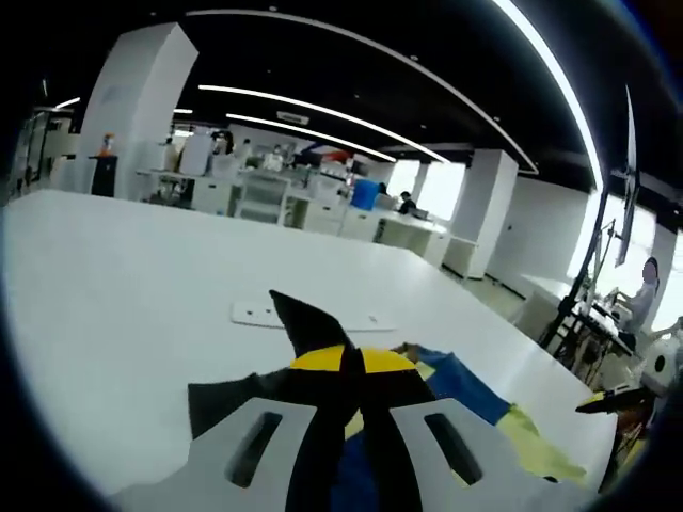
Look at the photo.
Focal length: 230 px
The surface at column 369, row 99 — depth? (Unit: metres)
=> 3.69 m.
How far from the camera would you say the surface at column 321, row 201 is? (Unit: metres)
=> 2.26 m.
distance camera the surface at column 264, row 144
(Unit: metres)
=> 5.75 m.
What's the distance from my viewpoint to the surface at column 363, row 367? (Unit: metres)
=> 0.09 m.
